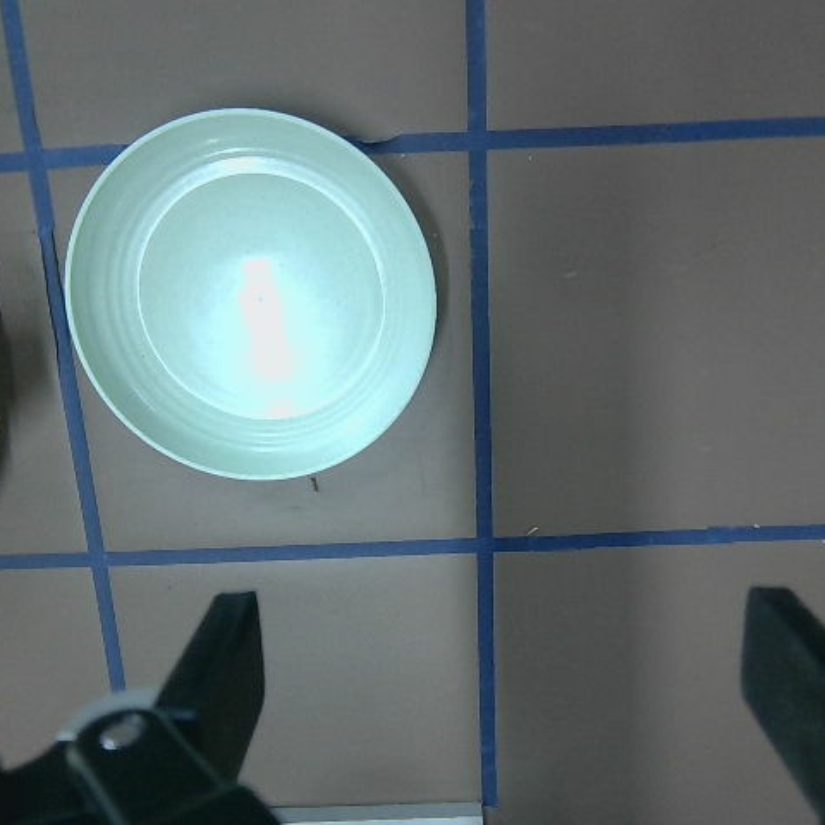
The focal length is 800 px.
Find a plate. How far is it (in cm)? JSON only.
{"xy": [251, 301], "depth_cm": 44.5}
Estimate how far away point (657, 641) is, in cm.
51.3
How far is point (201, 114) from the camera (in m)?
0.401
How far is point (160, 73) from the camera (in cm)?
42.0
